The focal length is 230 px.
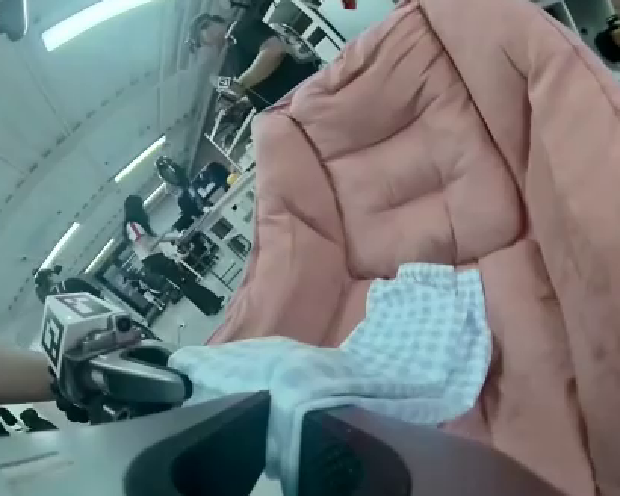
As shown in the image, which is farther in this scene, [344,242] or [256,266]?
[344,242]

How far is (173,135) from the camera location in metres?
4.146

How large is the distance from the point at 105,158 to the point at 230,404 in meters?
4.573

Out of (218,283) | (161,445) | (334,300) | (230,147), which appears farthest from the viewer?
(230,147)

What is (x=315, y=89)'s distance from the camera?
0.484 meters

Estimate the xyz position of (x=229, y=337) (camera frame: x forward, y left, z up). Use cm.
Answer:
(33.3, 12.9, -14.4)

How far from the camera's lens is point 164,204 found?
4281 mm

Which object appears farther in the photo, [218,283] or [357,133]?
[218,283]

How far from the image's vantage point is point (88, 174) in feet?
8.815

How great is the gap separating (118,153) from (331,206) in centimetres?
450.2

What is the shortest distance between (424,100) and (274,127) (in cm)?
35.4

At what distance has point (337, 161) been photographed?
53.3cm

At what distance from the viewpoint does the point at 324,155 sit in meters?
0.547

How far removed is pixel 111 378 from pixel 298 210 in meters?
0.458

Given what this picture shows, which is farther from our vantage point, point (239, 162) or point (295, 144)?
point (239, 162)

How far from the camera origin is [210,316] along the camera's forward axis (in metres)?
2.420

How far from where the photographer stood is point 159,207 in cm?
422.2

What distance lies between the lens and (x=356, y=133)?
486mm

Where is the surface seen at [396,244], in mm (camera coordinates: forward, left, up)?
(461, -177, 10)

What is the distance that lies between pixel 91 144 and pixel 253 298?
12.633 feet

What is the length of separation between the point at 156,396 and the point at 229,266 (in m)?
3.273

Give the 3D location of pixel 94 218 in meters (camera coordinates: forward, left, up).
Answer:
(3.440, 4.264, 0.751)

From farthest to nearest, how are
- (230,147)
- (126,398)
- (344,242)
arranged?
(230,147) → (344,242) → (126,398)
